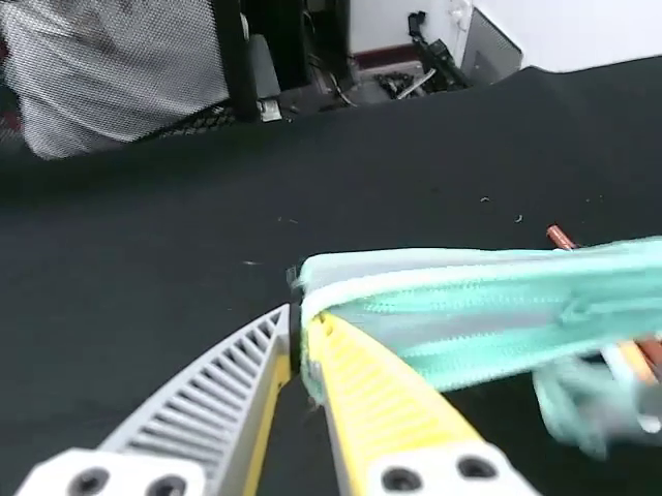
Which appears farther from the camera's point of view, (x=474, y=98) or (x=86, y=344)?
(x=474, y=98)

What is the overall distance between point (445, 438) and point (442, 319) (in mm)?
60

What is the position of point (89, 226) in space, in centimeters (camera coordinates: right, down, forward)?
(-20.9, -1.3, 42.9)

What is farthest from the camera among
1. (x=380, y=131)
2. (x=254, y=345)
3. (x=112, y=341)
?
(x=380, y=131)

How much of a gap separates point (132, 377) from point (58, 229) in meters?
0.179

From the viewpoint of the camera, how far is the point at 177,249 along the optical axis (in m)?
0.404

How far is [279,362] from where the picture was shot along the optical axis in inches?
4.45

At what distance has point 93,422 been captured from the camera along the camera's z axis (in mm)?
317

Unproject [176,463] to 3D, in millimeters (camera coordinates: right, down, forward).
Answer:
(-22, 33, 71)

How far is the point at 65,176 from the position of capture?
476 mm

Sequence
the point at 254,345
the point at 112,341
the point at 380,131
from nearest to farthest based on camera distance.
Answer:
the point at 254,345
the point at 112,341
the point at 380,131

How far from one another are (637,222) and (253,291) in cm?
31.9

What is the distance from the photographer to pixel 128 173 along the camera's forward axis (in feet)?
1.538

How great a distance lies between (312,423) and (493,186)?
259mm

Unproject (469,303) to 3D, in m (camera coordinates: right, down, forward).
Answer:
(0.043, 0.018, 0.137)

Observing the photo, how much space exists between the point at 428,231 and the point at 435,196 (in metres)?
0.041

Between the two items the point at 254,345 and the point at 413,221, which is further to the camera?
the point at 413,221

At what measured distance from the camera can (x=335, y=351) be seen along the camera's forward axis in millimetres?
107

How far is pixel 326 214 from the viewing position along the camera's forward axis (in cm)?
41.7

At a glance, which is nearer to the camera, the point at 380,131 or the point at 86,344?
the point at 86,344

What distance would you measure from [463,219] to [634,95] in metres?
0.255

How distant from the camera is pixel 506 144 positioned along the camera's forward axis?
455mm

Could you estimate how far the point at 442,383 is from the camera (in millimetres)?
141
